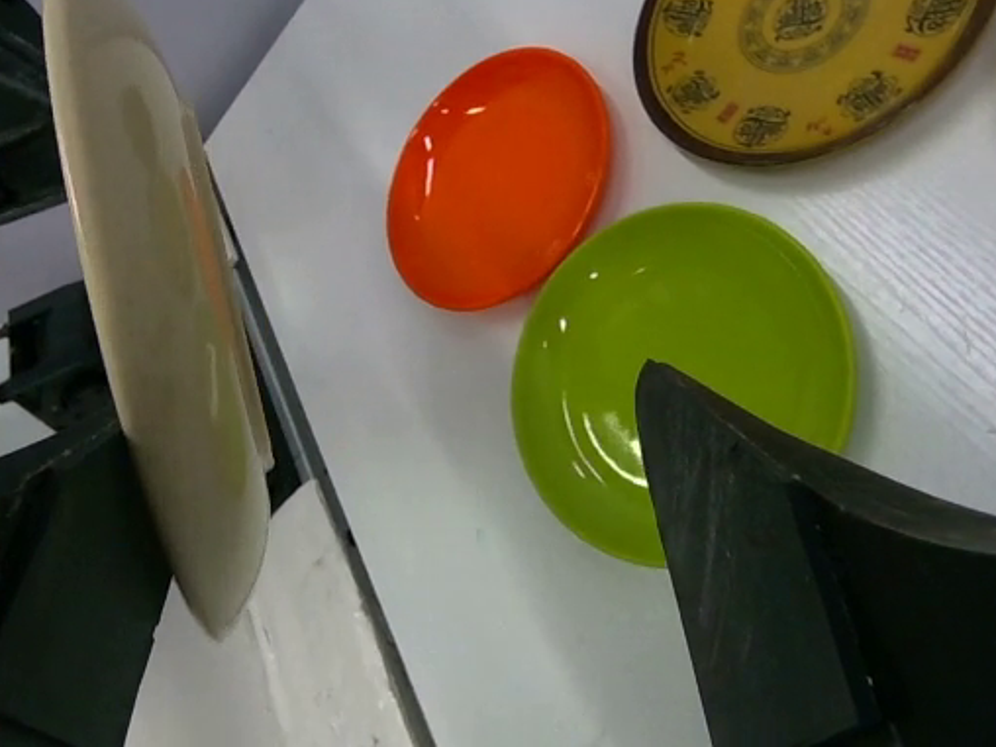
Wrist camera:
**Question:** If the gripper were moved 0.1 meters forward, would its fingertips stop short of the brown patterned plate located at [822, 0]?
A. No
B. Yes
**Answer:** B.

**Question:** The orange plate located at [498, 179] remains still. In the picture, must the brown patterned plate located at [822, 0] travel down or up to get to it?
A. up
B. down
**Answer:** B.

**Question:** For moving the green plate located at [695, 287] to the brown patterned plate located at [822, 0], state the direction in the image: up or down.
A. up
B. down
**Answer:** A.

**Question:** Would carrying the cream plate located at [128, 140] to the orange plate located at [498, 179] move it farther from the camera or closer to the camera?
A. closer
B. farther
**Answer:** B.

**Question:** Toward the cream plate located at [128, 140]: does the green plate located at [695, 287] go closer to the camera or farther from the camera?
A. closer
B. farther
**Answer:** A.

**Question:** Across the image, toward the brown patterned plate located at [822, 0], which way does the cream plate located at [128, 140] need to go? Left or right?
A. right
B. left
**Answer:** A.

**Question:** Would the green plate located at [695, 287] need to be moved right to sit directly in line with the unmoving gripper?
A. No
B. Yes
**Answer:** A.

